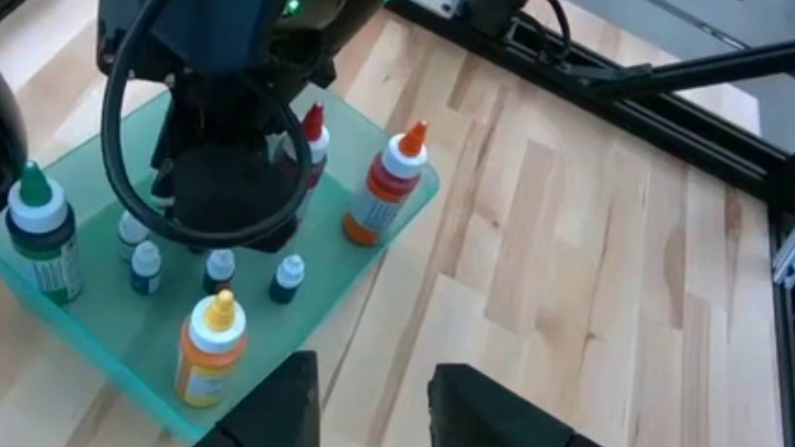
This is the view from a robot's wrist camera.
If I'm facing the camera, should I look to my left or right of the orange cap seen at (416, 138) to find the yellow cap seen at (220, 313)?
right

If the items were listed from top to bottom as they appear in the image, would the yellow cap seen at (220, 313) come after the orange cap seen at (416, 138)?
yes

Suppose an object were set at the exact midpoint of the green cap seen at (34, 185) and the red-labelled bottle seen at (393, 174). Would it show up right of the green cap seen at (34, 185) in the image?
yes

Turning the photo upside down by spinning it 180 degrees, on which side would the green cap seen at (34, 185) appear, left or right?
right

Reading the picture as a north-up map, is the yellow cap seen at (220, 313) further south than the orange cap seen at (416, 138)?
yes

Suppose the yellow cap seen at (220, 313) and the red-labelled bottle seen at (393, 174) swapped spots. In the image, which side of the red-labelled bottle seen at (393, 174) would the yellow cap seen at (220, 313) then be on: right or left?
right

